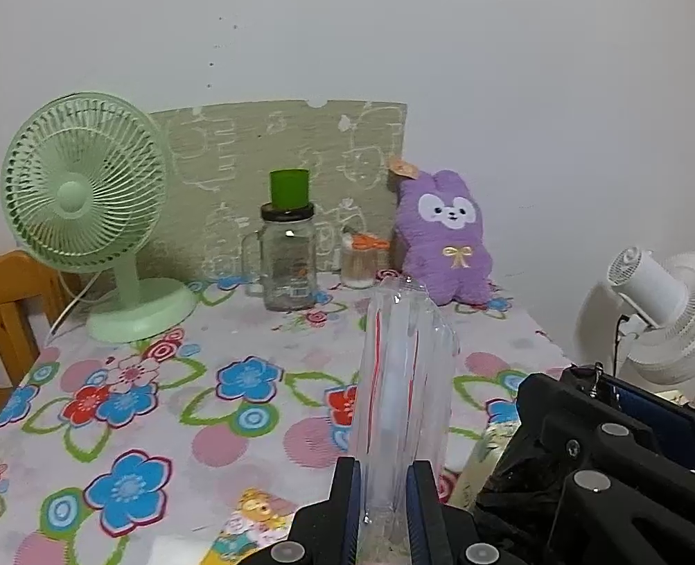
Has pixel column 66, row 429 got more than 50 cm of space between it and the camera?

nope

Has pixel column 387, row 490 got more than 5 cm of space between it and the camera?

yep

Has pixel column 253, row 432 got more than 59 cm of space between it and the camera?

nope

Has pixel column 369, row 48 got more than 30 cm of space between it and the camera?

yep

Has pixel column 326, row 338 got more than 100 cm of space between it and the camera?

nope

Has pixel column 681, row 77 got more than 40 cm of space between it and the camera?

yep

